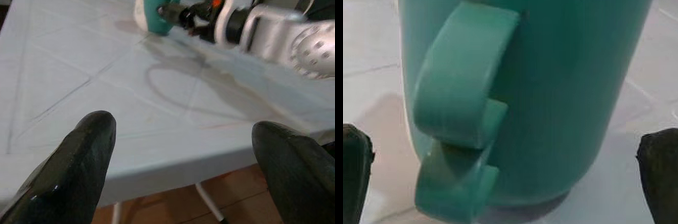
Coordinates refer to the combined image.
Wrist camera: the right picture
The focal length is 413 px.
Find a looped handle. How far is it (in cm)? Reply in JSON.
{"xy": [464, 77], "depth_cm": 8.6}
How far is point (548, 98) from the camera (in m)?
0.112
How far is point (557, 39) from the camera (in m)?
0.101
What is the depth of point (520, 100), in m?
0.109
